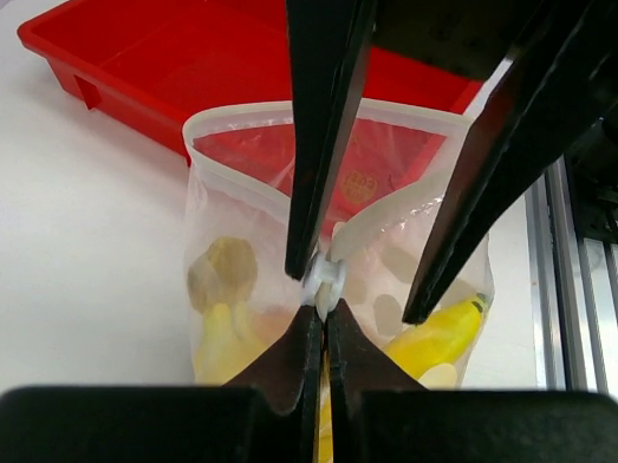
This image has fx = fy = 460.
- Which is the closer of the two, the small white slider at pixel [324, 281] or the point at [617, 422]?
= point at [617, 422]
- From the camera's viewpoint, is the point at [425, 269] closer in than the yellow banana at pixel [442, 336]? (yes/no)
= Yes
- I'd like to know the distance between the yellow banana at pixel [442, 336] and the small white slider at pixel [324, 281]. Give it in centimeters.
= 9.3
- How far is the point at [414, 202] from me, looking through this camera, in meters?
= 0.178
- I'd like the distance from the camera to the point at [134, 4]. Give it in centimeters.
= 58.8
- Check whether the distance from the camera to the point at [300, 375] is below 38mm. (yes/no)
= No
